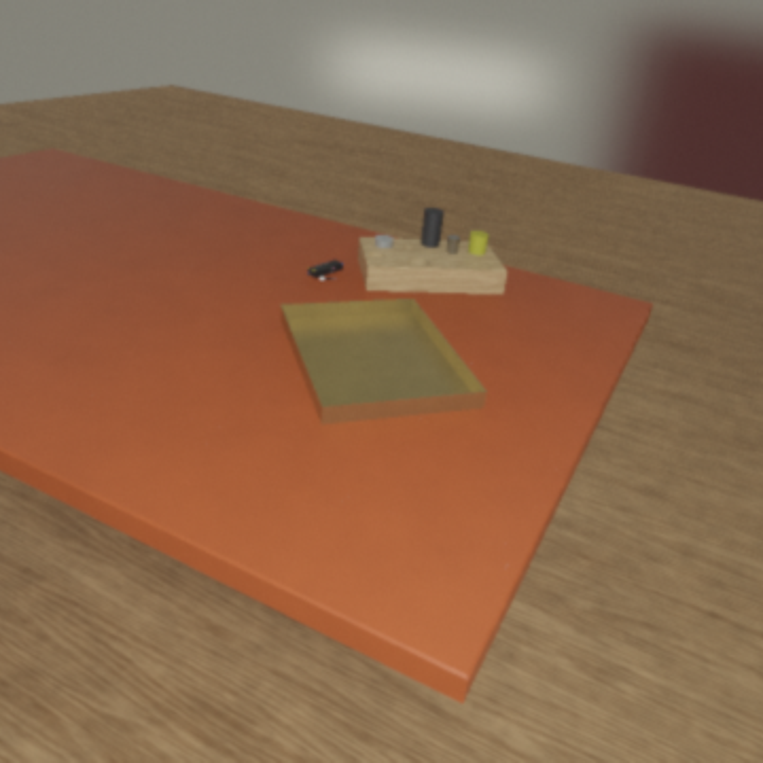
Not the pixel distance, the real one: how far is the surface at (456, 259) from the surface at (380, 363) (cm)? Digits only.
30
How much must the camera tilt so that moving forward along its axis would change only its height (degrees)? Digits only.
59
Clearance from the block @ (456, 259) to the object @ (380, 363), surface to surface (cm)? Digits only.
7
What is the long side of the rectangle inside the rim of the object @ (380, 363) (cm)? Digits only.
24
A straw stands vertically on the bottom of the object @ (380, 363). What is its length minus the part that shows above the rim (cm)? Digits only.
2
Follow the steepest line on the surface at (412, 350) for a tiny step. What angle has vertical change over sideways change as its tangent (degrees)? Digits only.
0
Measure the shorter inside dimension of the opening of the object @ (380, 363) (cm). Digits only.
18
